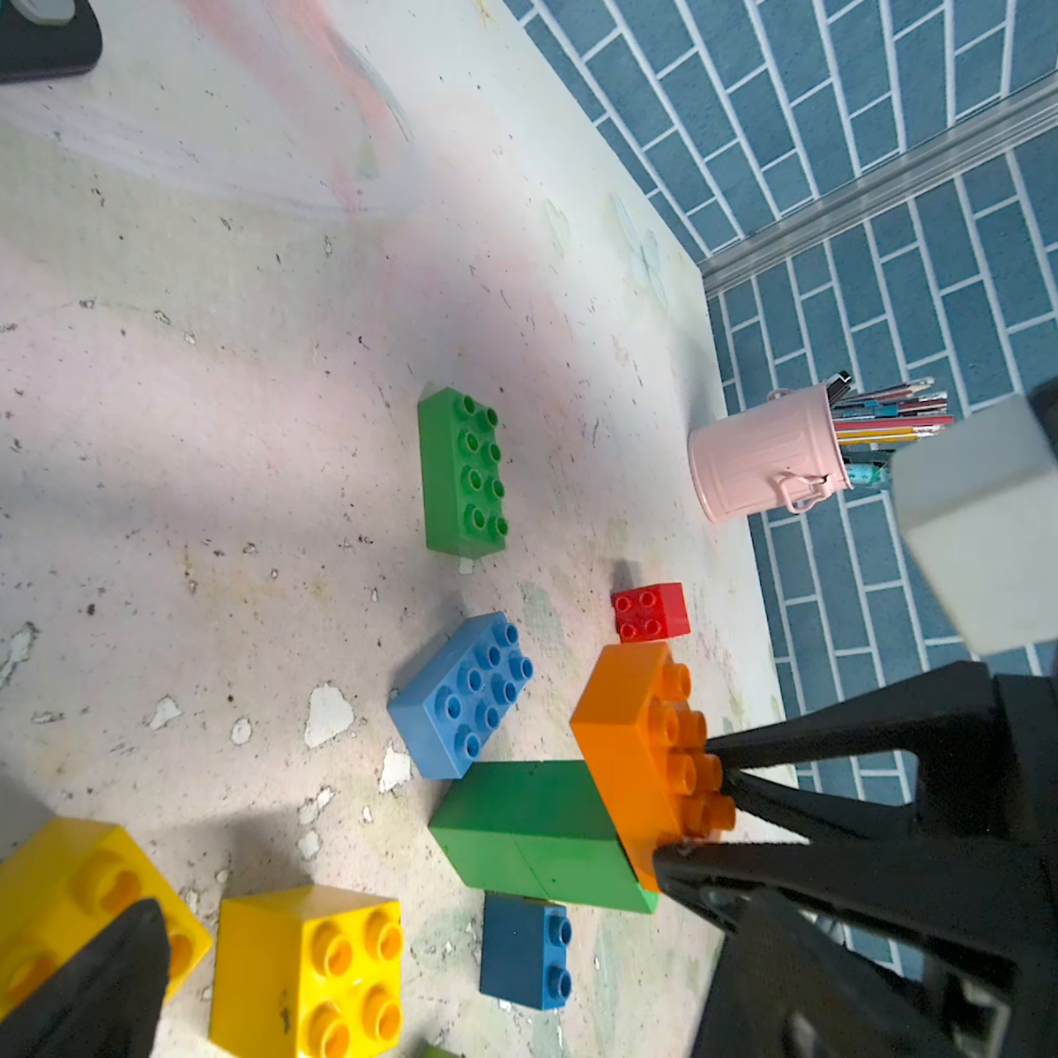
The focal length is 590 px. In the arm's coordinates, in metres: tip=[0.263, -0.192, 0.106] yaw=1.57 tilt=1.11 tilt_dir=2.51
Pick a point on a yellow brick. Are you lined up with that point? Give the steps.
Yellow brick: pixel (311, 945)
Spot straight below the gripper: (173, 862)
Gap right in the image ≈ 0.017 m
Gap up in the image ≈ -0.015 m
Image right, in the arm's axes = (cos(yaw), sin(yaw)) = (cos(1.57), sin(1.57)) = (0.001, 1.000)
Image up, in the arm's axes = (-sin(yaw), cos(yaw)) = (-1.000, 0.001)
Move = gap right · image right + gap up · image up = 0.017 · (0.001, 1.000) + (-0.015) · (-1.000, 0.001) = (0.015, 0.017) m
Target = tip + move = (0.263, -0.192) + (0.015, 0.017) = (0.278, -0.175) m
Length of the move = √(0.015² + 0.017²) = 0.023 m
Lined up (within 0.02 m)? 0.023 ≥ 0.02, so no
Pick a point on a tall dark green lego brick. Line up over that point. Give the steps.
Tall dark green lego brick: pixel (458, 424)
Spot straight below the gripper: (173, 862)
Gap right in the image ≈ 0.089 m
Gap up in the image ≈ 0.154 m
Image right, in the arm's axes = (cos(yaw), sin(yaw)) = (cos(1.57), sin(1.57)) = (0.001, 1.000)
Image up, in the arm's axes = (-sin(yaw), cos(yaw)) = (-1.000, 0.001)
Move = gap right · image right + gap up · image up = 0.089 · (0.001, 1.000) + 0.154 · (-1.000, 0.001) = (-0.154, 0.089) m
Target = tip + move = (0.263, -0.192) + (-0.154, 0.089) = (0.109, -0.103) m
Length of the move = √((-0.154)² + 0.089²) = 0.178 m
Lined up before the move (within 0.02 m)? 0.178 ≥ 0.02, so no
